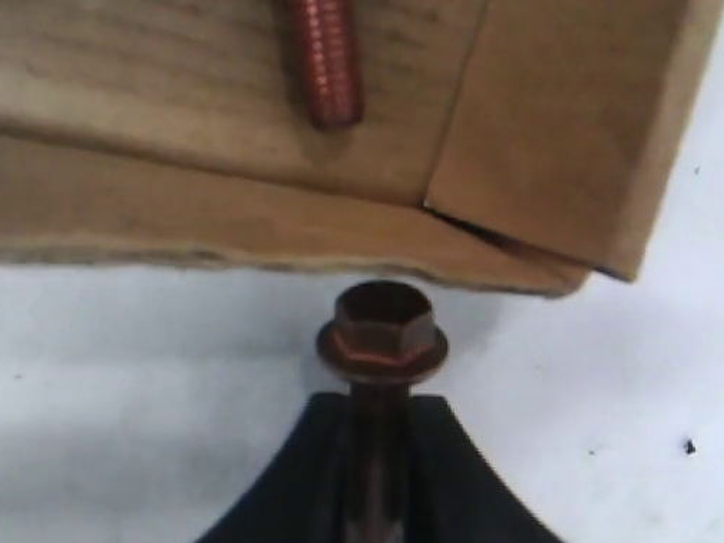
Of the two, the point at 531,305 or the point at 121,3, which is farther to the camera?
the point at 531,305

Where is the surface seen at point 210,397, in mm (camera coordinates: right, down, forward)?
(-25, 21, 118)

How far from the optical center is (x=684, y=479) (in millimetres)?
170

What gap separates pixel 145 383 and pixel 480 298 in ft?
0.20

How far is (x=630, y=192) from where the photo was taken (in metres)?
0.09

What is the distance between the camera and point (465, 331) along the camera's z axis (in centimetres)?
13.4

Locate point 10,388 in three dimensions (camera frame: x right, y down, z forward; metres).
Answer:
(-0.051, 0.017, 0.106)

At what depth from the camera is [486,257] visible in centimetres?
9.6

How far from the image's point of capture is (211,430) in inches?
4.72

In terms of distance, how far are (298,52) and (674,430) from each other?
0.12m

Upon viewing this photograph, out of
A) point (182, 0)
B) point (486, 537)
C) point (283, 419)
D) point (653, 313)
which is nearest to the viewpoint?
point (486, 537)

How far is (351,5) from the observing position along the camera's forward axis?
10.5cm

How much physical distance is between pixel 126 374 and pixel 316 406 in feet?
0.10

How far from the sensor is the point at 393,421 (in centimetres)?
10.3

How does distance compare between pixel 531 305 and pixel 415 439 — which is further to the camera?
pixel 531 305

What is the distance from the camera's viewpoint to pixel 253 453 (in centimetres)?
12.4

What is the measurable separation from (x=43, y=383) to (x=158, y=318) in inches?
0.73
